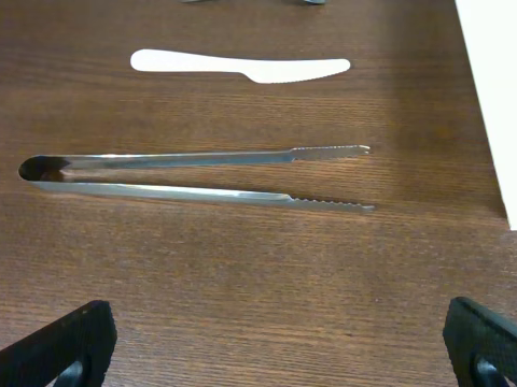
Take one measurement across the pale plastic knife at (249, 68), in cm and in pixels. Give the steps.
True size ≈ 17.0 cm
Opposite edges: (130, 62), (337, 73)
Size in pixels = sqrt((337 - 130)^2 + (73 - 62)^2) = 207 px
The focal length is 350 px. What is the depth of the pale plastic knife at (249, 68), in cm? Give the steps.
Depth = focal length * true size / size in pixels = 350 * 17.0 / 207 = 28.7 cm
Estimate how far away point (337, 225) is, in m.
0.206
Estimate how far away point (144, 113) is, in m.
0.261
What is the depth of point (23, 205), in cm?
23.5
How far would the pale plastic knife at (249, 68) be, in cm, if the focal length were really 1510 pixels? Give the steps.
Depth = focal length * true size / size in pixels = 1510 * 17.0 / 207 = 124.0 cm
